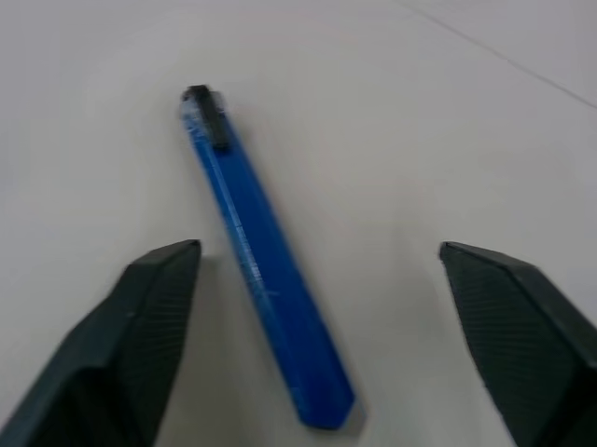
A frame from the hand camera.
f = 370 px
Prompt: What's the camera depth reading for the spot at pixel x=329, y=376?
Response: about 8.6 centimeters

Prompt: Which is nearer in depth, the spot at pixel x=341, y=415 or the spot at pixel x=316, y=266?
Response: the spot at pixel x=341, y=415

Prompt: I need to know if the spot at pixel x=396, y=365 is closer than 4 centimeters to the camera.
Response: no

